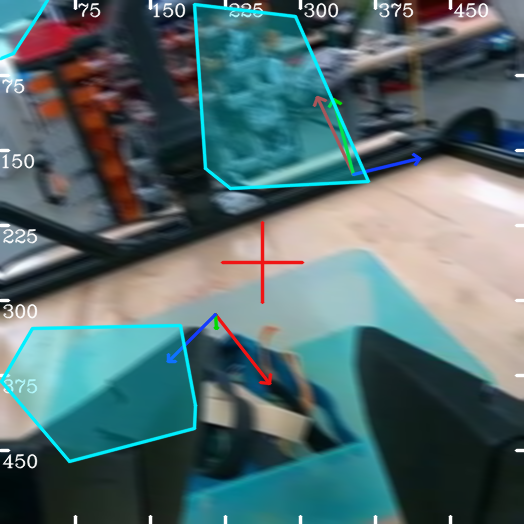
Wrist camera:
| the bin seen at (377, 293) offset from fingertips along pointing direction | 0.243 metres |
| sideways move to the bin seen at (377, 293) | Right 0.102 metres |
